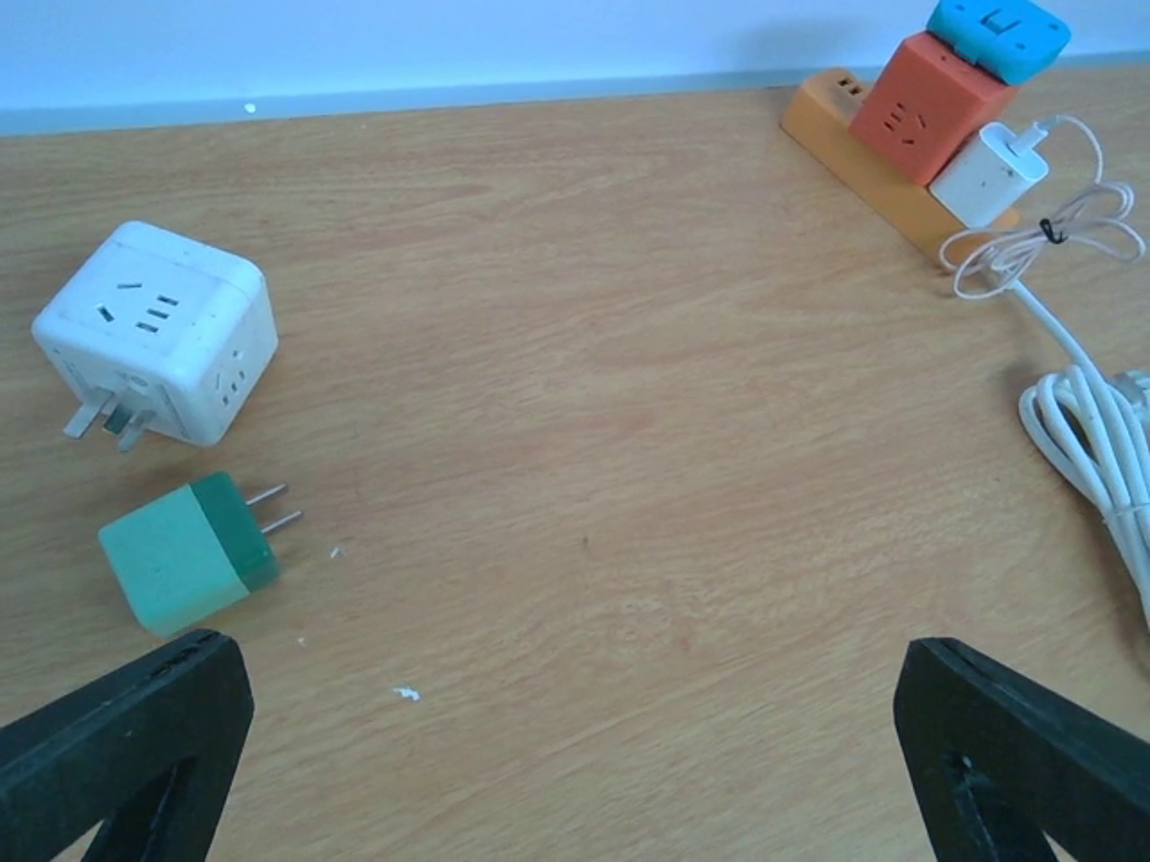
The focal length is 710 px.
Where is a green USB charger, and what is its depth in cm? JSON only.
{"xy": [189, 555], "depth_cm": 23.4}
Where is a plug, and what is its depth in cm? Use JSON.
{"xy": [157, 333], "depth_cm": 23.8}
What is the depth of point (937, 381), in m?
0.39
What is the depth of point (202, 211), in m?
0.34
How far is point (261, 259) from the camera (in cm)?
33.1
